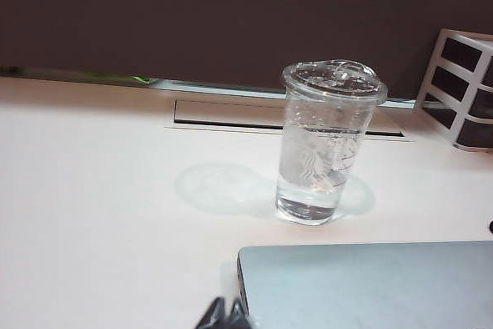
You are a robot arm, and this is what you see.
the laptop z distance from camera	287 millimeters
the coffee cup left-right offset relative to the gripper	61 millimeters to the right
the coffee cup offset from the fingertips along pointing direction	236 millimeters
left or right from the jaws to the laptop	right
